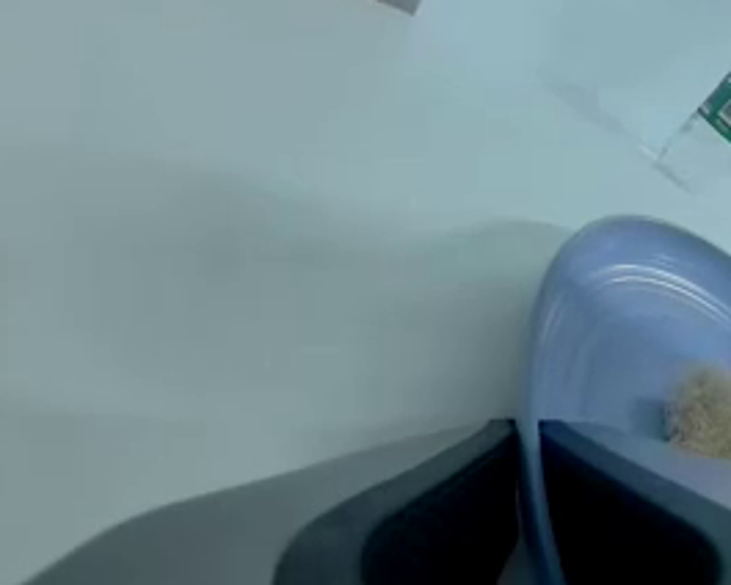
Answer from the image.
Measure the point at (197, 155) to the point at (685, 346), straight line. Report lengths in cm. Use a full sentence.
The point at (197, 155) and the point at (685, 346) sit about 22 cm from each other.

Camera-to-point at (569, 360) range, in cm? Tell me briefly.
The depth at the point at (569, 360) is 14 cm.

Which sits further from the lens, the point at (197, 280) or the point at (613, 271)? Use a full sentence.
Of the two, the point at (613, 271) and the point at (197, 280), the farther is the point at (613, 271).

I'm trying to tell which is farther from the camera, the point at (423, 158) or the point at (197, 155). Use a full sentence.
Of the two, the point at (423, 158) and the point at (197, 155), the farther is the point at (423, 158).

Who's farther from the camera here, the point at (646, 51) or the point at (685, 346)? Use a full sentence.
Seen from the camera, of the point at (646, 51) and the point at (685, 346) the further one is the point at (646, 51).

